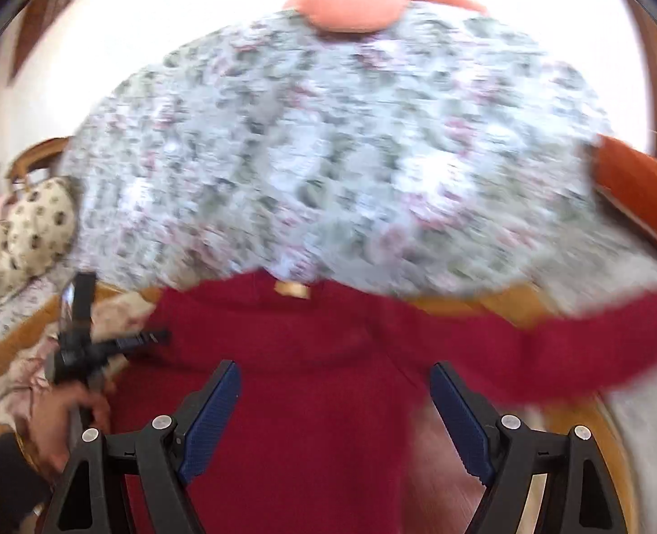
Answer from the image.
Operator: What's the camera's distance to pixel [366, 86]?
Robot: 388 millimetres
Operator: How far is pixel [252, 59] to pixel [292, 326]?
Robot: 477 millimetres
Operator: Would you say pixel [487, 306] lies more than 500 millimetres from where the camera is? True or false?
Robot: False
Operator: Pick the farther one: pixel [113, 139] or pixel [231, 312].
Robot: Pixel [113, 139]
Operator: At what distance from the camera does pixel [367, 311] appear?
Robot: 376 millimetres
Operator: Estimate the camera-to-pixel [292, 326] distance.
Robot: 365 millimetres
